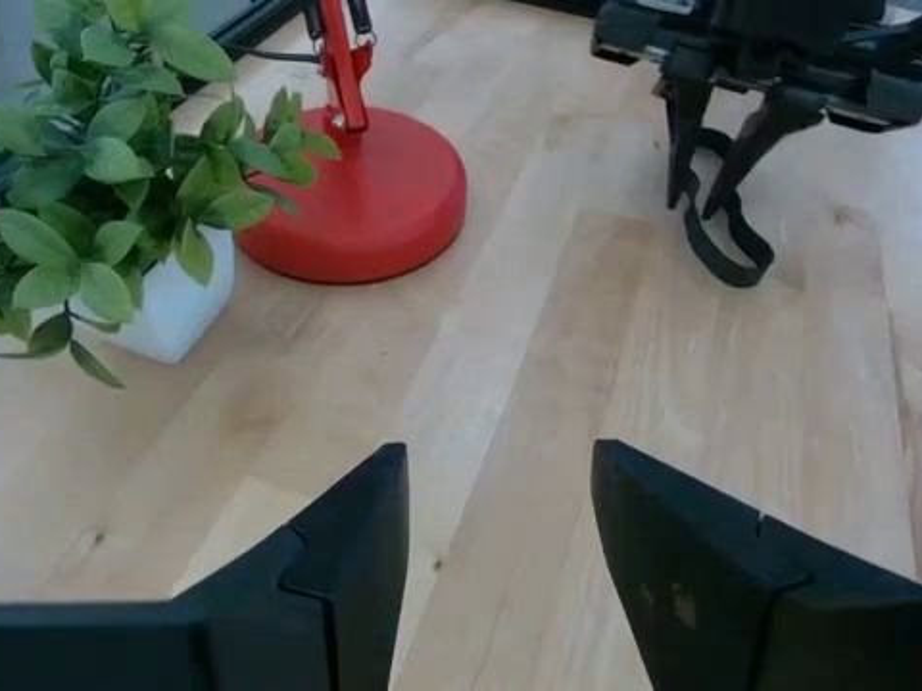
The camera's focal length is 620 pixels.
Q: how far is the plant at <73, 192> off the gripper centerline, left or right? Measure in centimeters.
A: left: 14
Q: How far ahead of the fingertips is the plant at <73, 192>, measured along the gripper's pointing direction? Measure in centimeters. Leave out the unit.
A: 12
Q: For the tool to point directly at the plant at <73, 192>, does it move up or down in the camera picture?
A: up
